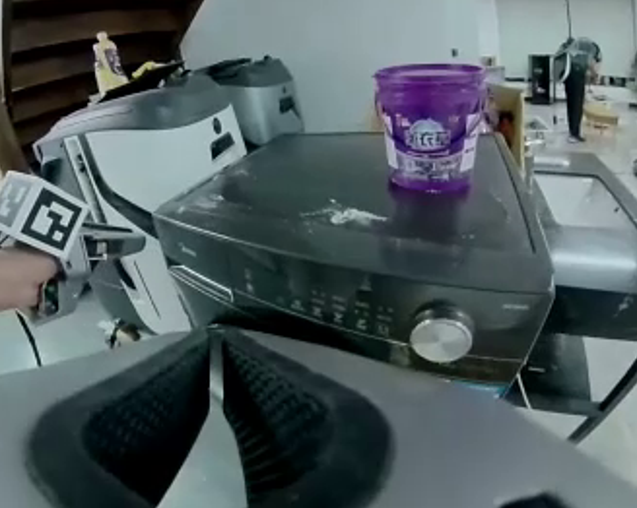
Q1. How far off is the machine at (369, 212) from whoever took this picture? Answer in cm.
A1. Approx. 44.0 cm

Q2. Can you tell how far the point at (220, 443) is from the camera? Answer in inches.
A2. Approx. 37.7 in

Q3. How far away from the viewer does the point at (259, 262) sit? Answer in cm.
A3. Approx. 39.9 cm

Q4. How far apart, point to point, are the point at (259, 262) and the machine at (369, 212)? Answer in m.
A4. Approx. 0.176 m

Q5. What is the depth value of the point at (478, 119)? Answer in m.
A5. Approx. 0.414 m

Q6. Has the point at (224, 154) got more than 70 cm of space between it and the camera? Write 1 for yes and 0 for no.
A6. 1

